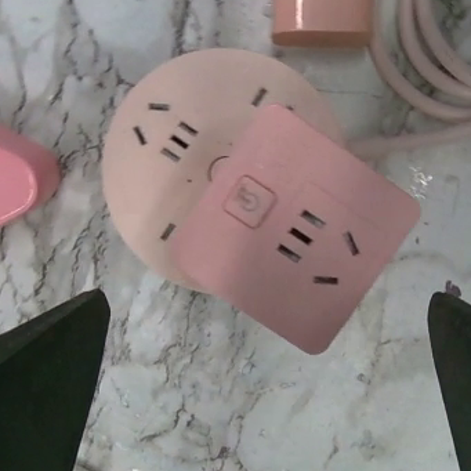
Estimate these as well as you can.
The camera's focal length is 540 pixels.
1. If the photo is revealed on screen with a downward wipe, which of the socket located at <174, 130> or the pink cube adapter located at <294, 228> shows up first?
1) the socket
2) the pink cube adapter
1
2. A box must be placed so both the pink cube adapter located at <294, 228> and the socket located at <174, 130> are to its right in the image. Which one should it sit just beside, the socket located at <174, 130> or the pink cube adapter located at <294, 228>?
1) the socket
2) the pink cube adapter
1
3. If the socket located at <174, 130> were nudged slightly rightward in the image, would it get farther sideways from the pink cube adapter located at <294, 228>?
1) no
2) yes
1
